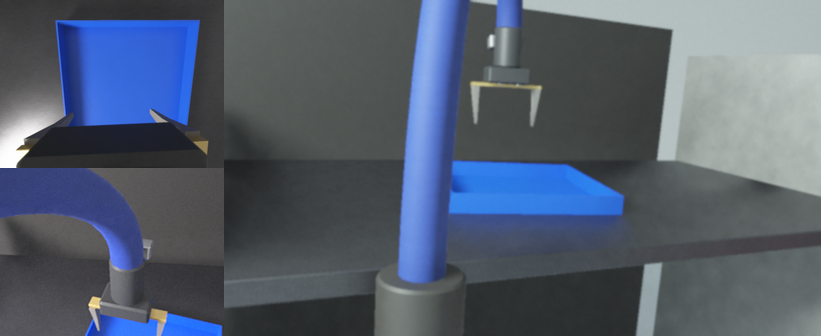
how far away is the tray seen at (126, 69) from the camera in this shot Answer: In this image, the depth of the tray seen at (126, 69) is roughly 27.3 cm.
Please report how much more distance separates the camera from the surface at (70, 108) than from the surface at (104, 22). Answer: Relative to the surface at (104, 22), the surface at (70, 108) is further back by 6.0 cm.
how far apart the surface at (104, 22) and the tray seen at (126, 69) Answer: Measured point to point, the surface at (104, 22) and the tray seen at (126, 69) are 11.7 cm apart.
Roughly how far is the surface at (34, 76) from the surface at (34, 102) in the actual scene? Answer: Measured point to point, the surface at (34, 76) and the surface at (34, 102) are 7.0 cm apart.
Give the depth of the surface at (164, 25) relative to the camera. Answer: The camera's distance to the surface at (164, 25) comes out to 24.7 cm.
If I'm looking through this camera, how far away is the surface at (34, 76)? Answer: The z-distance from the camera to the surface at (34, 76) is 27.3 cm.
